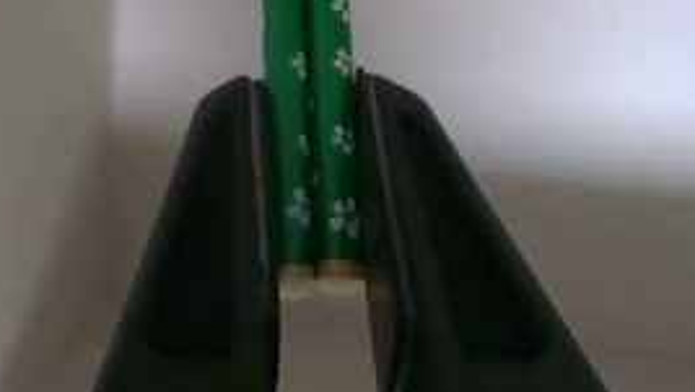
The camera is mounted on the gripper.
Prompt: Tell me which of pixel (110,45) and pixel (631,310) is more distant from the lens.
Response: Between pixel (110,45) and pixel (631,310), the greater distance from the camera belongs to pixel (631,310).

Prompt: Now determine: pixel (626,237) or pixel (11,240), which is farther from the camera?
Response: Measured from the camera, the farther of pixel (626,237) and pixel (11,240) is pixel (626,237).

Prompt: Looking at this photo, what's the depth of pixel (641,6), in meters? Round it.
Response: Pixel (641,6) lies at roughly 0.28 m from the camera.

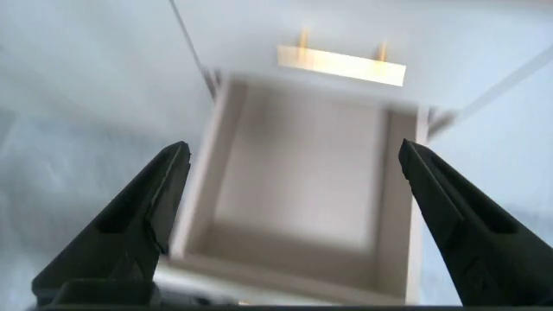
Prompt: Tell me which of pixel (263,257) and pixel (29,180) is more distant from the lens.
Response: Between pixel (263,257) and pixel (29,180), the greater distance from the camera belongs to pixel (29,180).

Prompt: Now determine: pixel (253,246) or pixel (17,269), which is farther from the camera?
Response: Measured from the camera, the farther of pixel (253,246) and pixel (17,269) is pixel (17,269).

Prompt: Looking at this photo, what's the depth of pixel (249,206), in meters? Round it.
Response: Pixel (249,206) lies at roughly 0.58 m from the camera.

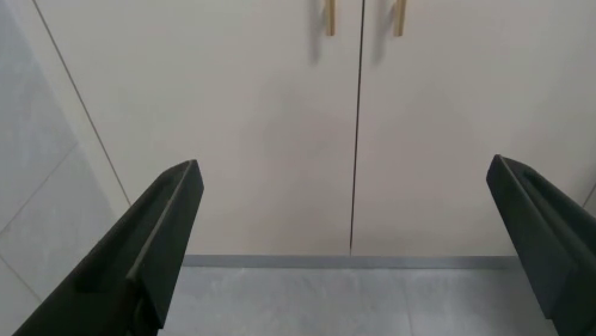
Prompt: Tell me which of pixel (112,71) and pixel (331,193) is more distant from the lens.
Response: Between pixel (112,71) and pixel (331,193), the greater distance from the camera belongs to pixel (331,193).

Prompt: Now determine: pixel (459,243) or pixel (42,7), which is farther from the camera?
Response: Measured from the camera, the farther of pixel (459,243) and pixel (42,7) is pixel (459,243).

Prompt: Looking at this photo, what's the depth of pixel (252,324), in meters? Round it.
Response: Pixel (252,324) lies at roughly 0.82 m from the camera.

